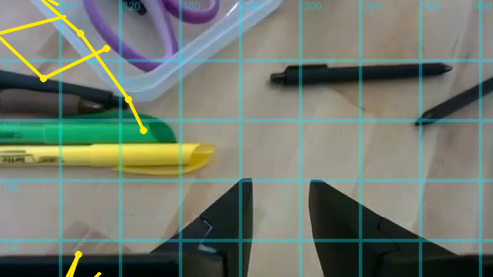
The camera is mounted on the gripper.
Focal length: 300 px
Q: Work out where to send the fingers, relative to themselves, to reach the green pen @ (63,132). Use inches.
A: 4.2 inches to the left, then 0.3 inches up, then 1.7 inches forward
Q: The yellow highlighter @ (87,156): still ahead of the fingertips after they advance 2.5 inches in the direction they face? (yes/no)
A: no
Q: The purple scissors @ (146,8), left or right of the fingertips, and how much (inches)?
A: 2.9 inches to the left
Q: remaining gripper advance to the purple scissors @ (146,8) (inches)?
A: approx. 3.6 inches
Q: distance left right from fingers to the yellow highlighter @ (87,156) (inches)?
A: 3.7 inches to the left
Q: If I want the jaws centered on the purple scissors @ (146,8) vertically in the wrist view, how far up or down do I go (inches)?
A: 2.7 inches up
